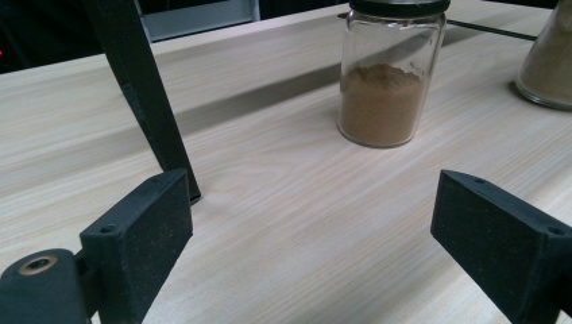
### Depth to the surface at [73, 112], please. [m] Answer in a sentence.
From the look of it, the surface at [73, 112] is 0.226 metres from the camera.

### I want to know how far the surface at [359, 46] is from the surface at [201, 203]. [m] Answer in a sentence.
The direct distance between the surface at [359, 46] and the surface at [201, 203] works out to 0.112 metres.

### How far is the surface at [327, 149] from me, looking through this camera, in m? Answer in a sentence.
The depth at the surface at [327, 149] is 0.183 metres.

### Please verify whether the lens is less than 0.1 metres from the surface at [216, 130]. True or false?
False

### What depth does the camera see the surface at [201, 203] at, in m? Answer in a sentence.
Seen from the camera, the surface at [201, 203] lies at a depth of 0.146 metres.

